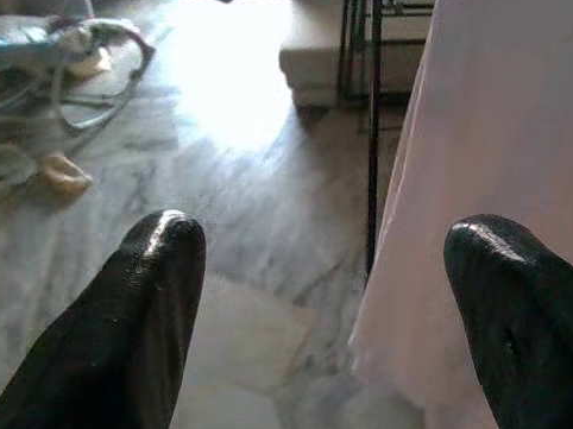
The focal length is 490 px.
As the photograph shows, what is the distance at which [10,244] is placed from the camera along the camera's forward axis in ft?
3.706

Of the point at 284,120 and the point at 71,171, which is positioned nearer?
the point at 71,171

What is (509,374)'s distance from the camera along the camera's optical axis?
0.076m

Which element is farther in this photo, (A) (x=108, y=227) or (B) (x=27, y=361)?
(A) (x=108, y=227)

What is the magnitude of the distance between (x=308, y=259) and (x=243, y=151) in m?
0.459

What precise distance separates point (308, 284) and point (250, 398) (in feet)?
0.870

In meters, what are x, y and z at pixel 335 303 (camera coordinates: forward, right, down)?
(0.967, 0.100, 0.179)

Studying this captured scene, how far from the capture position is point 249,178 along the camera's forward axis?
1.282 metres

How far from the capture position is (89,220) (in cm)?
118.1

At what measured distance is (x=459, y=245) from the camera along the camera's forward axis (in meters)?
0.094

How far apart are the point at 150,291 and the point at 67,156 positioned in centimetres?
146.5

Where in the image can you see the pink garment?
(530, 166)

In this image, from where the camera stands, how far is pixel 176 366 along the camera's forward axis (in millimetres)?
82

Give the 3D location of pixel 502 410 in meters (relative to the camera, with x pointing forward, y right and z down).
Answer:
(0.080, 0.036, 0.033)

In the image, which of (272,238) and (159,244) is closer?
(159,244)

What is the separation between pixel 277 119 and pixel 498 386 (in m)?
1.466

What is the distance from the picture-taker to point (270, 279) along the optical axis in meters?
1.019

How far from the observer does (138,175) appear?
4.307 ft
